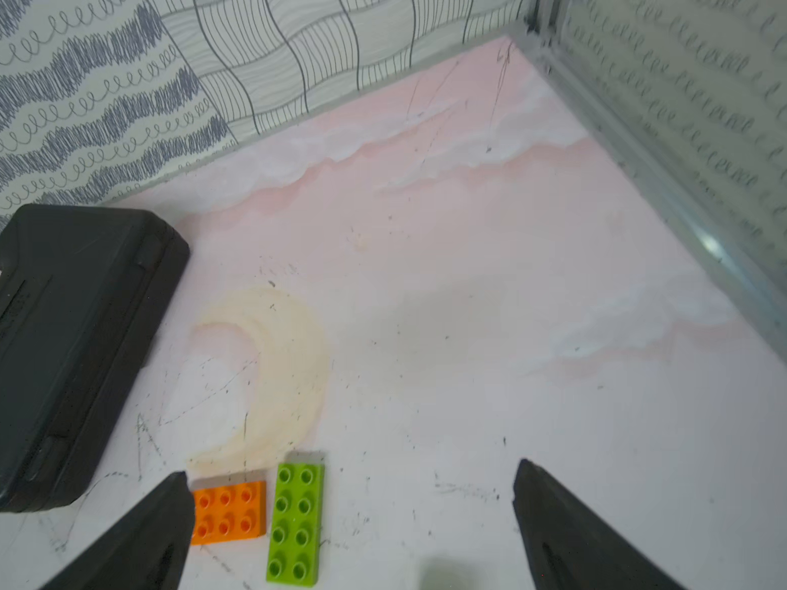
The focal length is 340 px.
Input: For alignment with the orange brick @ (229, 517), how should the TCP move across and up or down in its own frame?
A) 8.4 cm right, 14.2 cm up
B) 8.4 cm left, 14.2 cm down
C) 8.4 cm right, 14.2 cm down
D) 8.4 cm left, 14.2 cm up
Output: B) 8.4 cm left, 14.2 cm down
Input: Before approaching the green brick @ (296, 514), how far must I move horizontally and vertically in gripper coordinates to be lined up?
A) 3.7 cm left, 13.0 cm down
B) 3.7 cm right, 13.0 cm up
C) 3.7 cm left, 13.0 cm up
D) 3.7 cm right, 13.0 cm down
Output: A) 3.7 cm left, 13.0 cm down
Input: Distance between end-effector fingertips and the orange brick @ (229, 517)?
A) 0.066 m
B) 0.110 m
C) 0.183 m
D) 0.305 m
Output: C) 0.183 m
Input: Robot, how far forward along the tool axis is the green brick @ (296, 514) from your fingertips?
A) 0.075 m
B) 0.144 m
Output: A) 0.075 m
